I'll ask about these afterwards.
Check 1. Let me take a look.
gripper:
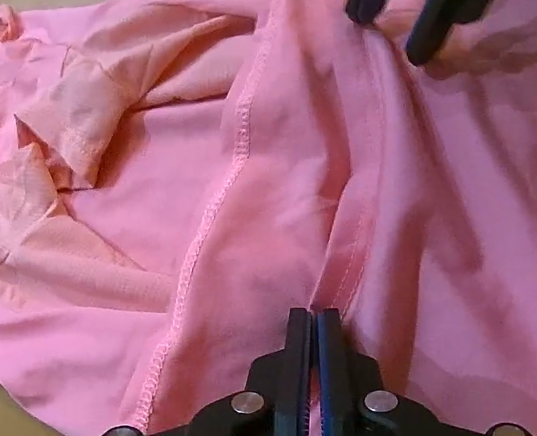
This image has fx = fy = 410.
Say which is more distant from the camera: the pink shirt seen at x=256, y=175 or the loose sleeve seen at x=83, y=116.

loose sleeve

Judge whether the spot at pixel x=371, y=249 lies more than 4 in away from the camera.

Yes.

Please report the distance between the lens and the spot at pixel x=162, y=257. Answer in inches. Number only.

6.9

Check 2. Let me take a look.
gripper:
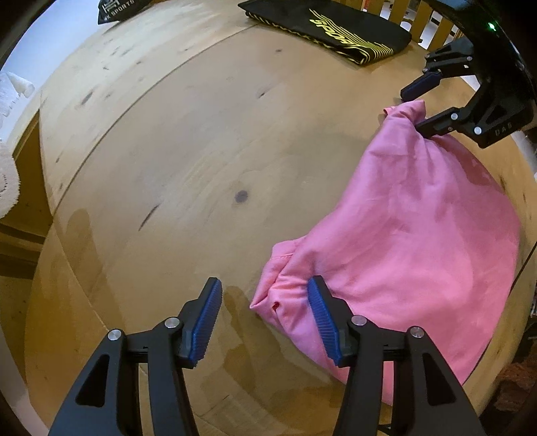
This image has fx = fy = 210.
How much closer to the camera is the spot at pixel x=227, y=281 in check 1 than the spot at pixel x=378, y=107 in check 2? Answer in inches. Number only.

1.6

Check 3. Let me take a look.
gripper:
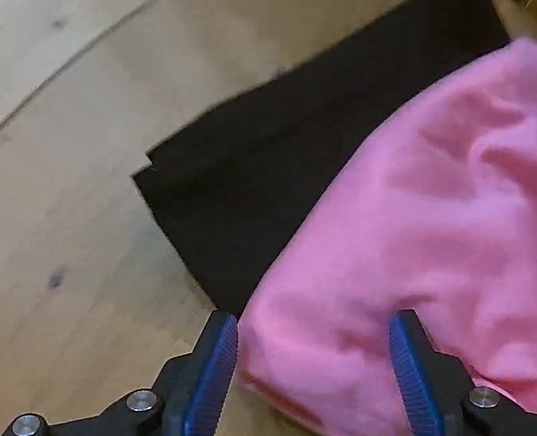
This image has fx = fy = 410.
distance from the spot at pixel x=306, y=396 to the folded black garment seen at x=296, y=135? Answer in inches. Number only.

4.4

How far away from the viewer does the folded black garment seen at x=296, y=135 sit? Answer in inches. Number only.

7.2

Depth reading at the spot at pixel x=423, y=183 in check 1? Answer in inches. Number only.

6.0

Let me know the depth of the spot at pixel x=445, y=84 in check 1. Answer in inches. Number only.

6.5

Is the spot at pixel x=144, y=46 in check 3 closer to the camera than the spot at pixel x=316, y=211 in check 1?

No.

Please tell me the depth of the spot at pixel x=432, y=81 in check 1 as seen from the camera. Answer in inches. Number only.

6.6

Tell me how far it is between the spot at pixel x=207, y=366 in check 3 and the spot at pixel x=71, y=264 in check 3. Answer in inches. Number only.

4.2

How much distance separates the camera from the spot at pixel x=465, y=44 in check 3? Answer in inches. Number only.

8.1

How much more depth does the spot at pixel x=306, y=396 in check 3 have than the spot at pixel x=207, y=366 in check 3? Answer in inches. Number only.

1.4

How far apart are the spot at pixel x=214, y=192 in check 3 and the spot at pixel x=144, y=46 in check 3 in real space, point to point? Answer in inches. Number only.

4.4

